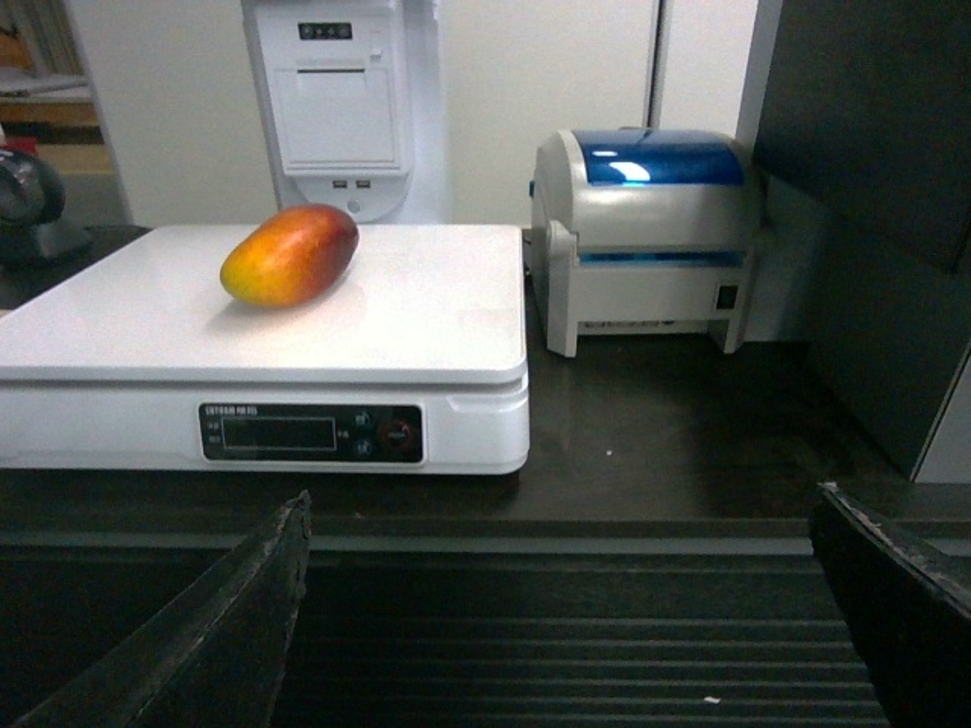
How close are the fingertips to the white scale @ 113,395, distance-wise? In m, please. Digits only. 0.34
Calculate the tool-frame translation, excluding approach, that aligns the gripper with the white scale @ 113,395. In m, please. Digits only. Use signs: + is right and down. -0.24, 0.12
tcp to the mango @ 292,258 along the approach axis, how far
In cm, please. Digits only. 30
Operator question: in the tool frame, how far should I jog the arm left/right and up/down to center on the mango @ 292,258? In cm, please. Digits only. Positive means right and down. -14, 6
